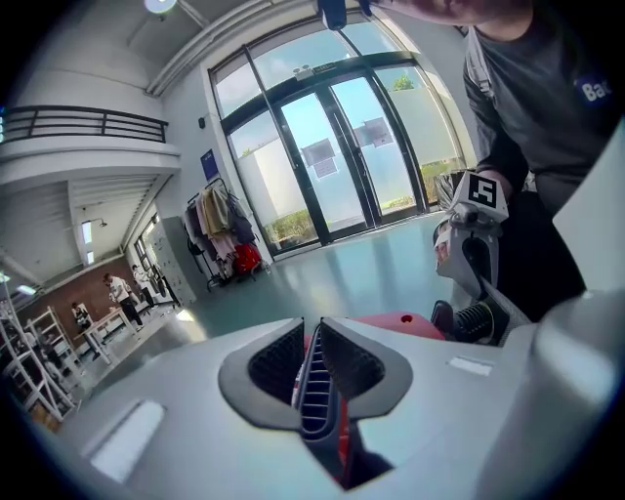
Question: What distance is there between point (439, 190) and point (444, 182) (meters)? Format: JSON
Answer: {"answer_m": 0.17}

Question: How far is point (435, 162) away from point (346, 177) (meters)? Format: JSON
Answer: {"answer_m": 1.25}

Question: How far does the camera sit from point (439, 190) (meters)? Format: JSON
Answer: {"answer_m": 1.46}

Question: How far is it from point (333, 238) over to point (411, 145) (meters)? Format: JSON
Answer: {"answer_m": 1.67}

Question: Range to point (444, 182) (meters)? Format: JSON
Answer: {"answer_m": 1.30}

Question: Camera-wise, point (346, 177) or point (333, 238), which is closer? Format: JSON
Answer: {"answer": "point (346, 177)"}

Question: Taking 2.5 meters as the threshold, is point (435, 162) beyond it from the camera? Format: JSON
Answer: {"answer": false}

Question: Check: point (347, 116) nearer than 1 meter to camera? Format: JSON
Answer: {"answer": false}

